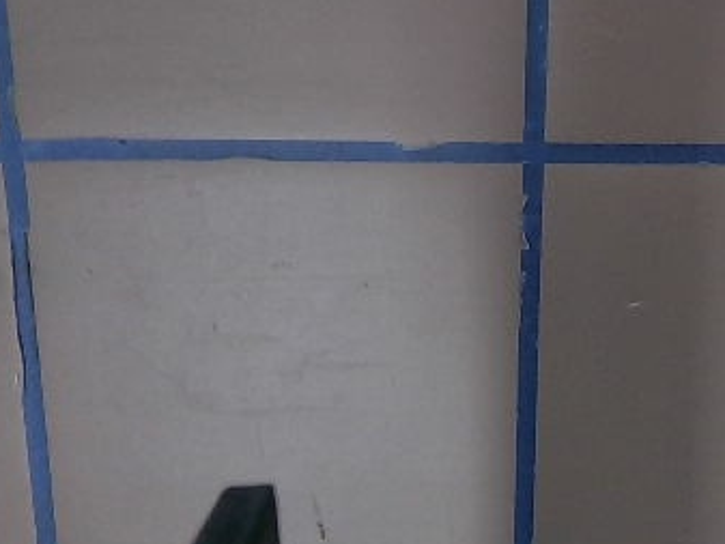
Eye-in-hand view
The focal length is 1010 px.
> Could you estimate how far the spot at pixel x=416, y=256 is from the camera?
474 millimeters
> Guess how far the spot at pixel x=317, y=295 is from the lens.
483 millimeters
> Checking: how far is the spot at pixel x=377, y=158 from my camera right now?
465 millimeters
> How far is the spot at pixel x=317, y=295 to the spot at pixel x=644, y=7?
201 millimeters
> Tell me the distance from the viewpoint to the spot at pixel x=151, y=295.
491 millimeters
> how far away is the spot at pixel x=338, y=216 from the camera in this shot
473 millimeters
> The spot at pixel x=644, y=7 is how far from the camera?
437 millimeters
